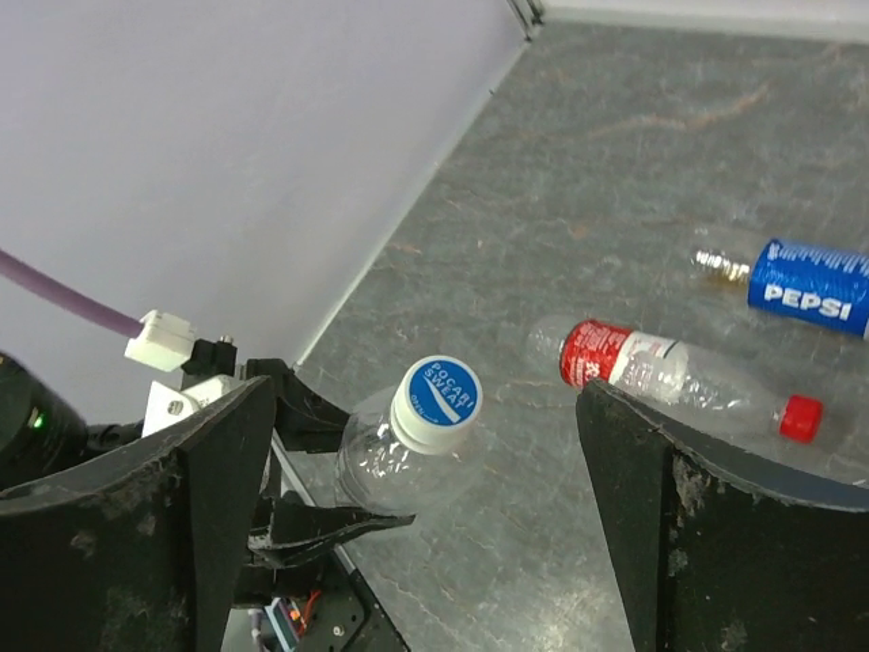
Compare the true physical dimensions of the red label near (x=592, y=347) and the red cap near (x=804, y=410). Which is smaller?
[A] the red label [B] the red cap
[B] the red cap
On the image's horizontal axis, does the red cap near (x=804, y=410) fall left or right of the red label near (x=592, y=347)?
[A] left [B] right
[B] right
In the camera view, which way is the red cap near (x=804, y=410) from the blue logo near (x=441, y=387): left or right?
[A] left [B] right
[B] right
Does the blue logo near (x=441, y=387) come in narrower than 1 centimetre?
[A] No [B] Yes
[A] No
compared to the red label near (x=592, y=347), is the blue logo near (x=441, y=387) closer to or farther from the camera?
[A] farther [B] closer
[B] closer
